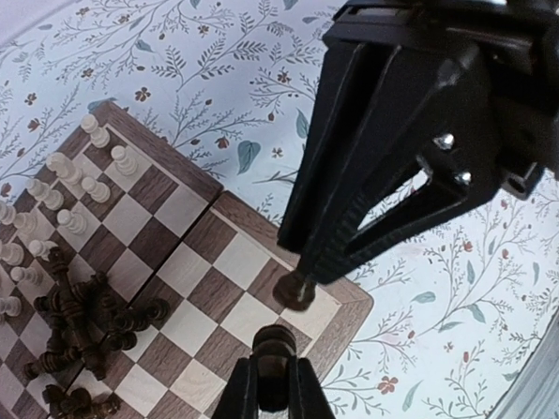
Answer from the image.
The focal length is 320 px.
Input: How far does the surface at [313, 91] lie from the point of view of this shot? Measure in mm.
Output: 306 millimeters
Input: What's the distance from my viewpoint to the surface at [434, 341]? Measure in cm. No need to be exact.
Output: 25 centimeters
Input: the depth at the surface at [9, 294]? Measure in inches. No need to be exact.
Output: 7 inches
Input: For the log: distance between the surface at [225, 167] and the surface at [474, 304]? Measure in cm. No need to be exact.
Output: 27 centimeters
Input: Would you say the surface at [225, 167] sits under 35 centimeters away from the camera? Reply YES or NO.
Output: YES
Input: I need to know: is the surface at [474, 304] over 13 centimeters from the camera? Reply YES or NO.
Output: YES
